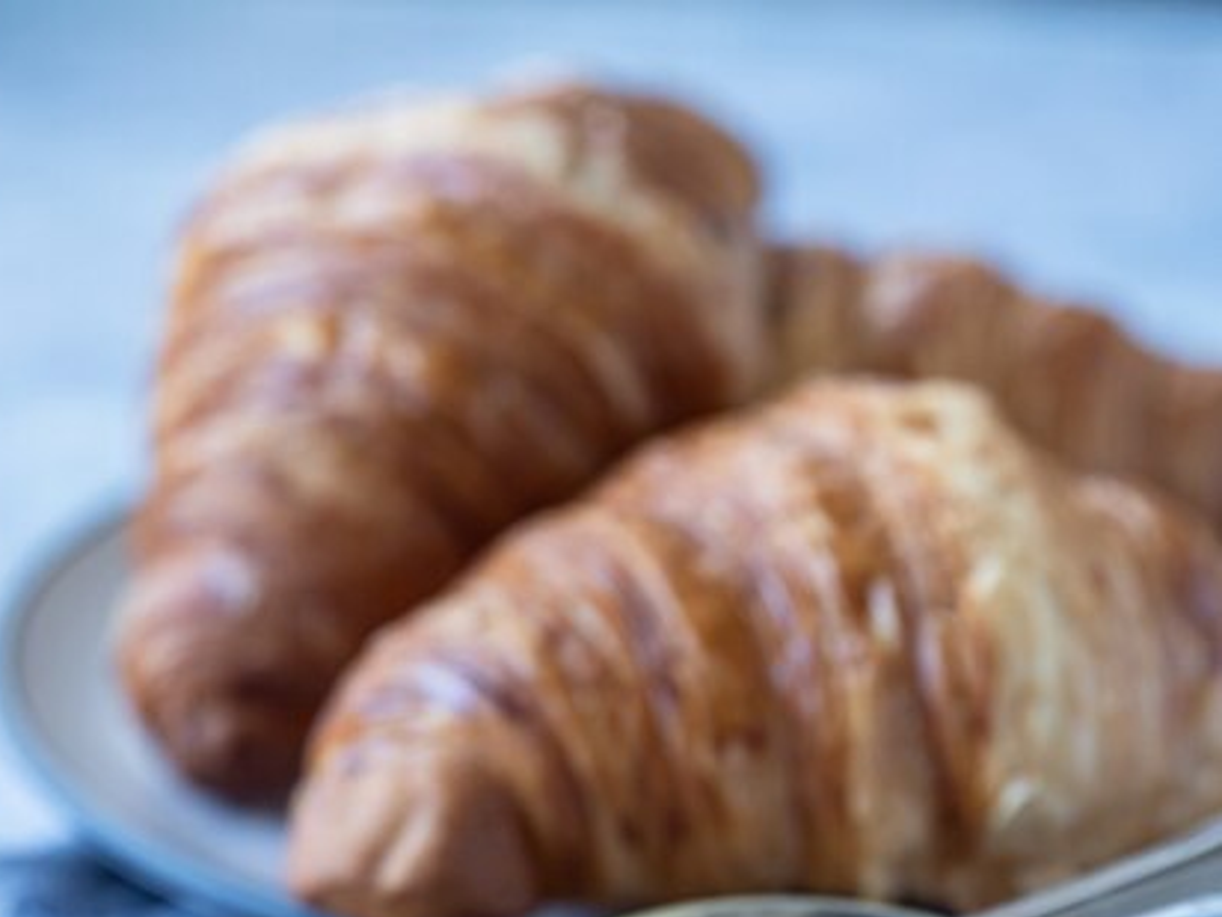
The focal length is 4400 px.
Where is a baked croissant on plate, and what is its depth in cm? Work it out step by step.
Location: (410, 378)
Opposite edges: (126, 681), (677, 105)
Apparent span = sqrt((677 - 126)^2 + (681 - 105)^2) = 797 px
Physical span: about 11.4 cm
Distance = focal length * physical span / apparent span = 4400 * 11.4 / 797 = 62.9 cm
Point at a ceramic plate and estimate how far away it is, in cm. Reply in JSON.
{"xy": [185, 817], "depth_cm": 59.2}
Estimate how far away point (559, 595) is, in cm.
56.4
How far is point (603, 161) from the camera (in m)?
0.65
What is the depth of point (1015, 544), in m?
0.55
